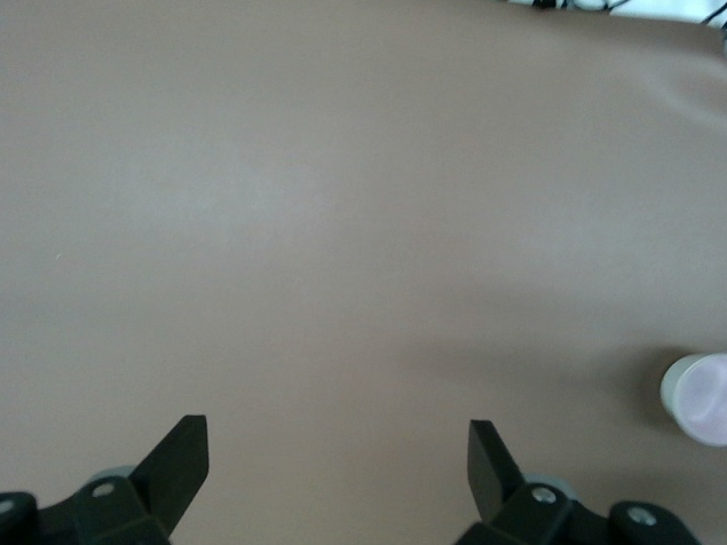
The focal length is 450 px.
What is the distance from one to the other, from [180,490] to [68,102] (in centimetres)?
66.0

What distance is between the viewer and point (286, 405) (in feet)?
2.060

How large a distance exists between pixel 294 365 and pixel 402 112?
37.9 cm

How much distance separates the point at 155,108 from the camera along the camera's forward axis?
0.604 meters

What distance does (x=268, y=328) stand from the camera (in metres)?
0.621

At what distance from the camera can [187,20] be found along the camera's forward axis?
597 mm

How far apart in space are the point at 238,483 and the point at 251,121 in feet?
1.680

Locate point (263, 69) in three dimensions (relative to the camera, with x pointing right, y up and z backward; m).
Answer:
(-0.134, 0.274, -0.600)

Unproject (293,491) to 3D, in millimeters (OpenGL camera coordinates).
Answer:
(-101, -317, -636)

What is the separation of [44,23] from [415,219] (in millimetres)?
563

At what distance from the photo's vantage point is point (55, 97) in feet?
1.985

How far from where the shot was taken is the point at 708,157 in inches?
23.63

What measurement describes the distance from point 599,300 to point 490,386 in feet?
0.635

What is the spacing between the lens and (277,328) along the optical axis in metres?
0.621

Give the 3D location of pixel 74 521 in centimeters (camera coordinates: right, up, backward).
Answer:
(-6.4, -5.6, -9.8)

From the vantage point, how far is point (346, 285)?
2.023 feet

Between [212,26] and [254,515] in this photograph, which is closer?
[212,26]

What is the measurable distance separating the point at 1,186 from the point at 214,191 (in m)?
0.296

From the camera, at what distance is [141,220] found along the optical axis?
2.015 ft
